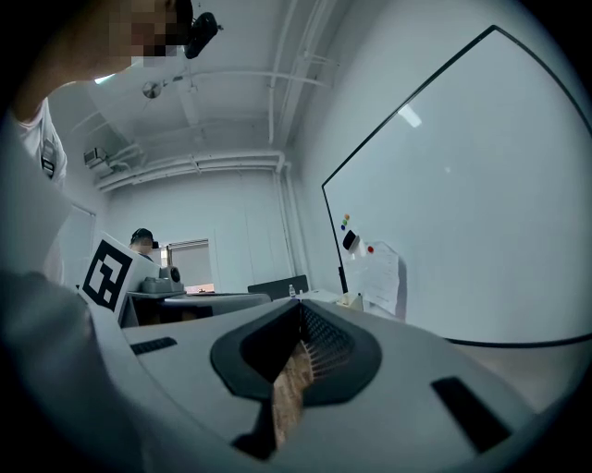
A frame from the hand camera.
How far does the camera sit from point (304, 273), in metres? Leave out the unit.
1.94
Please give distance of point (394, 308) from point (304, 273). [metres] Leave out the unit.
1.51
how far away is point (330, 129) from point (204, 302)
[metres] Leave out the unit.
1.70
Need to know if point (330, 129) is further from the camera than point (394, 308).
yes
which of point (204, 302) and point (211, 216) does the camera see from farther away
point (211, 216)
